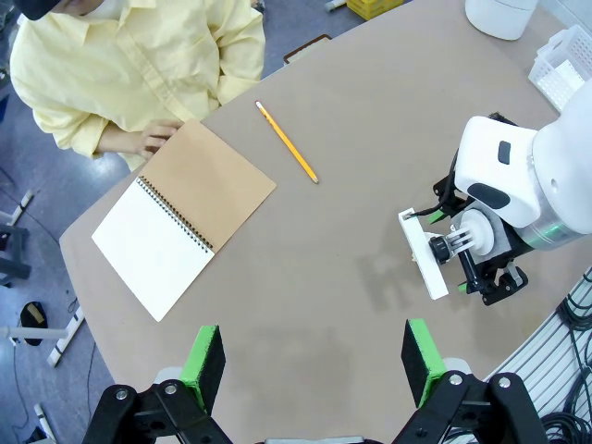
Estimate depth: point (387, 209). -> 0.467 m
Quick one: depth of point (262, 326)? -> 0.454 m
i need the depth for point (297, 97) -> 0.531 m
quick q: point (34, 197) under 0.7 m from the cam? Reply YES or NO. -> NO
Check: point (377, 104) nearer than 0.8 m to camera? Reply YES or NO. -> YES
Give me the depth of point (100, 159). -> 1.594 m
